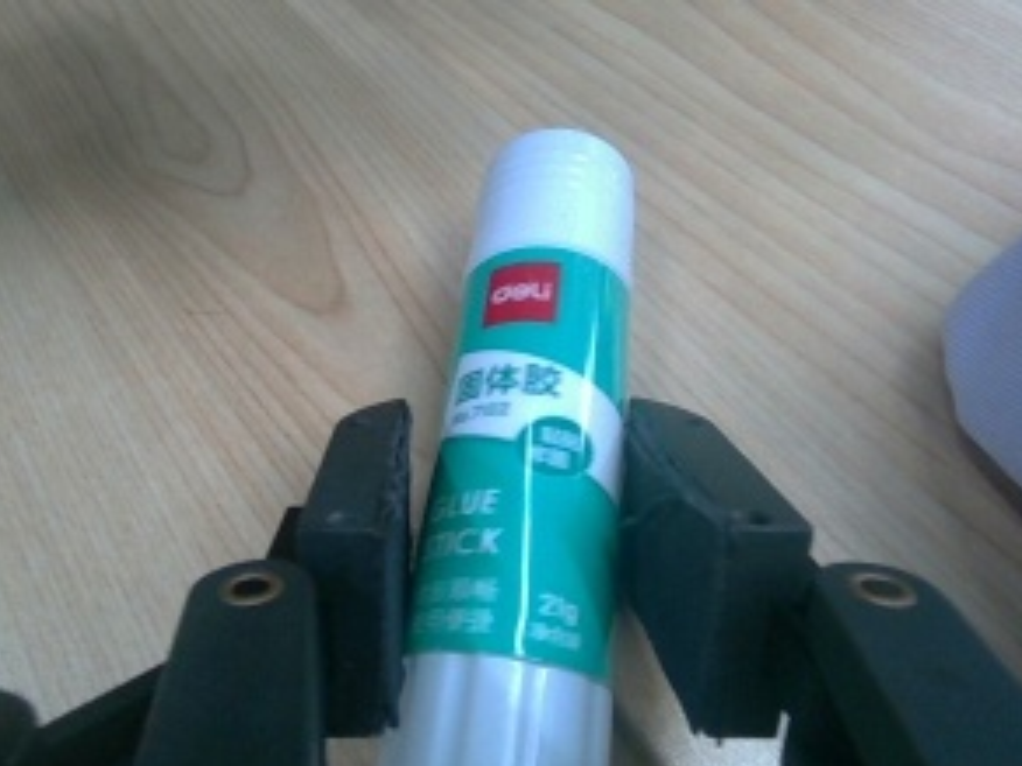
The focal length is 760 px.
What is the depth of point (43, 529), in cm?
11.3
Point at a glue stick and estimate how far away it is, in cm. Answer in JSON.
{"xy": [495, 757], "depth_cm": 6.9}
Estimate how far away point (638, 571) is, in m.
0.083
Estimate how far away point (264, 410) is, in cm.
12.2
